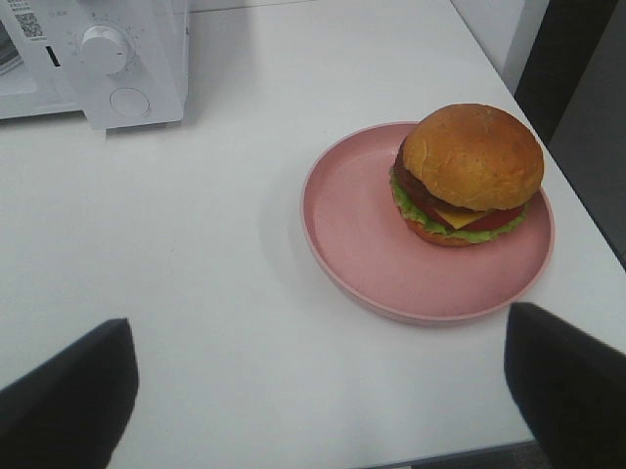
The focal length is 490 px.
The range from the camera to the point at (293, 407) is 0.337 m.
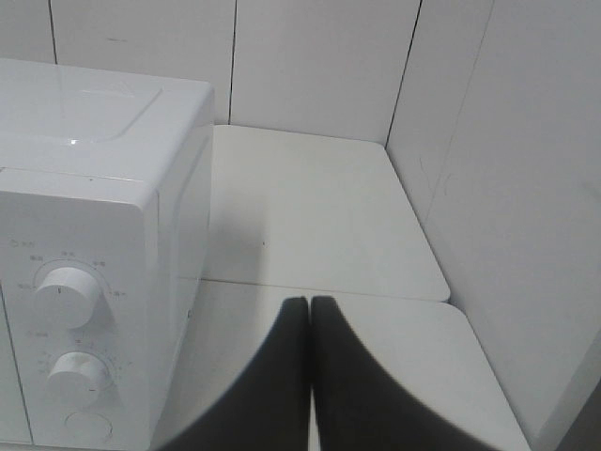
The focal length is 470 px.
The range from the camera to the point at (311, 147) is 1.049 m.
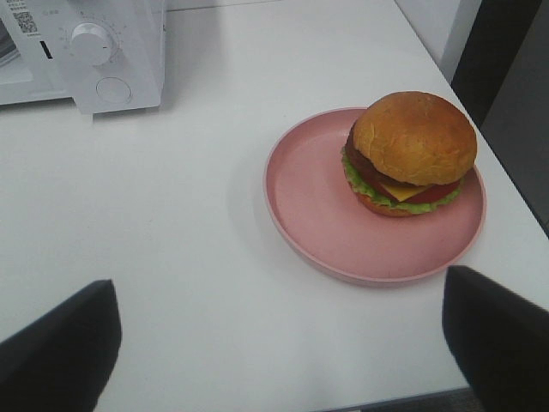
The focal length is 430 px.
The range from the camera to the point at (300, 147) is 0.464 m.
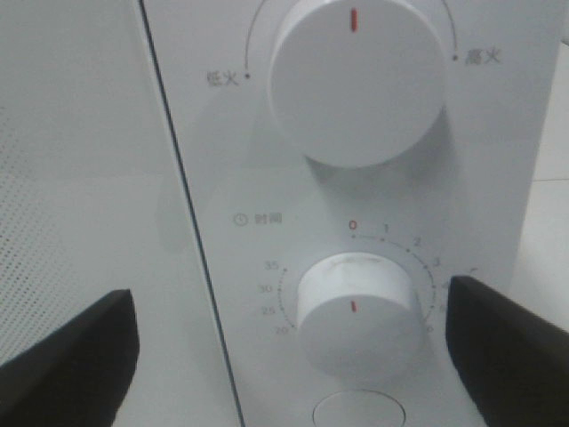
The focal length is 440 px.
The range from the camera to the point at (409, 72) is 0.089 m.
